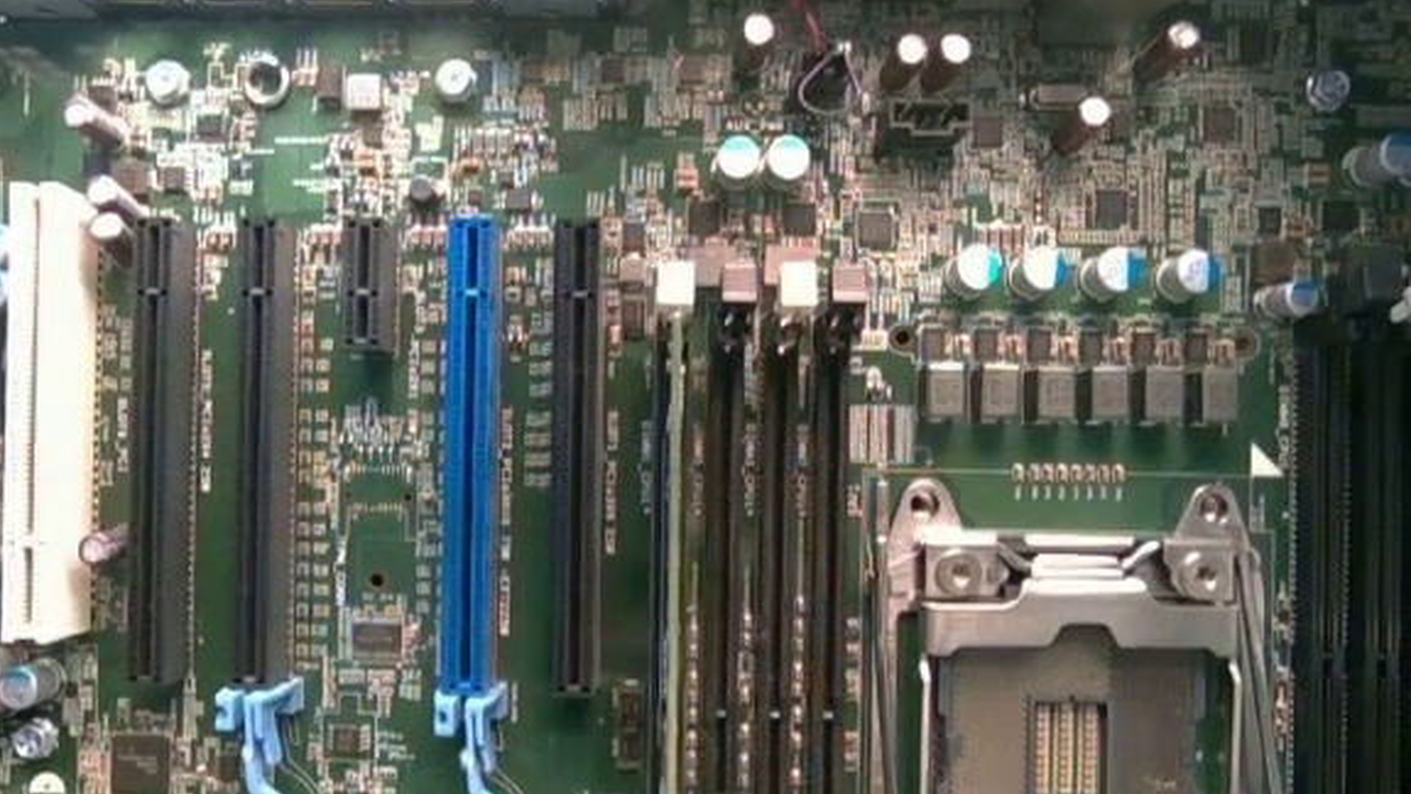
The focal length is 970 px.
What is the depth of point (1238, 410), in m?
0.187
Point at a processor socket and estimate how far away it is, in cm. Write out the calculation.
Location: (1069, 726)
Edges: (920, 735), (1244, 727)
Apparent span = sqrt((1244 - 920)**2 + (735 - 727)**2) = 324 px
Real span ~ 6.1 cm
Depth = focal length * real span / apparent span = 970 * 6.1 / 324 = 18.3 cm
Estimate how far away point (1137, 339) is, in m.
0.187
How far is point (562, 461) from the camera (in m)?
0.186
